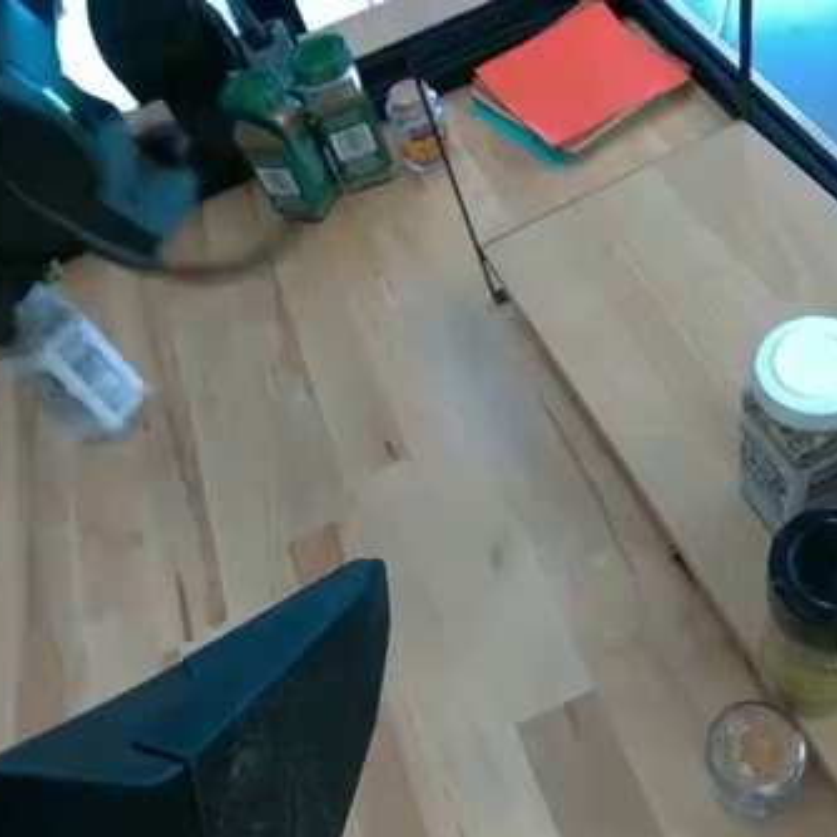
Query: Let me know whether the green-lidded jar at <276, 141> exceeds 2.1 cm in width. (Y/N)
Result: Y.
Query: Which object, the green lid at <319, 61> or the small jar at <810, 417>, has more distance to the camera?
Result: The green lid.
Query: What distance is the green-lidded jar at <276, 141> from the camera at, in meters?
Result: 0.582 m.
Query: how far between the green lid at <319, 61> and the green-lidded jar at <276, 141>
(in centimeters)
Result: 6.4 cm.
